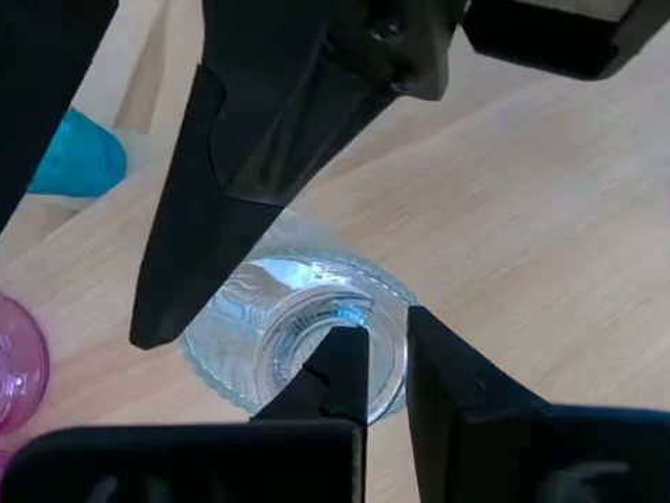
Query: what depth is point [493, 341] at
No need to be exact.
Result: 0.17 m
Query: From the camera's viewpoint, is point [451, 403] closer in than point [397, 457]? Return a boolean.
Result: True
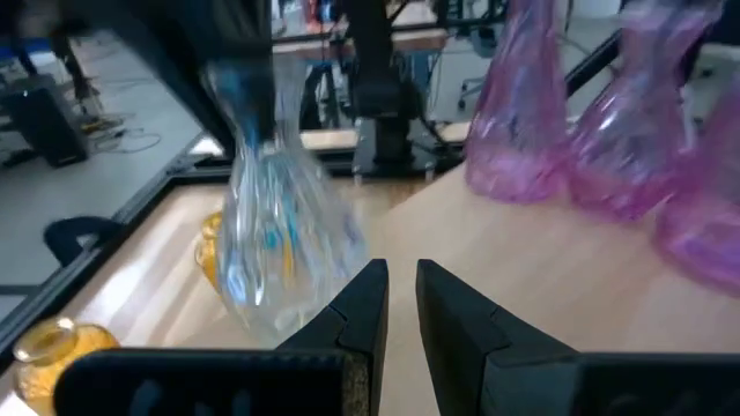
Query: what depth is point [396, 201] at
No need to be exact.
Result: 0.53 m
Query: From the camera's viewpoint, is point [572, 133] closer in than point [681, 23]? Return a boolean.
Result: False
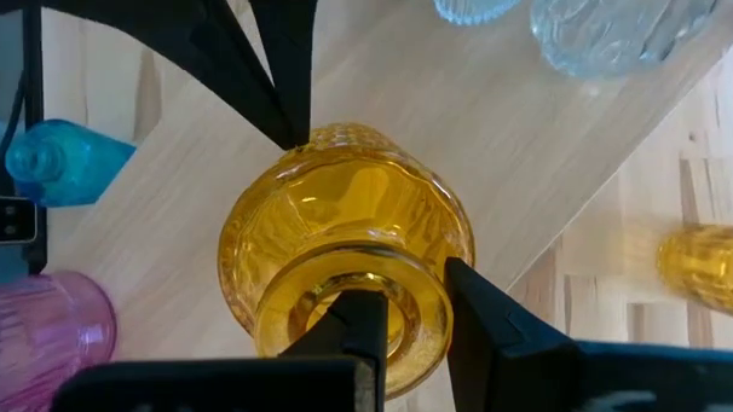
Query: what depth is the yellow vase seen at [342, 277] at
No need to be exact.
Result: 0.08 m
Query: From the camera's viewpoint, is point [315, 330] closer in than point [113, 283]? Return a boolean.
Result: True
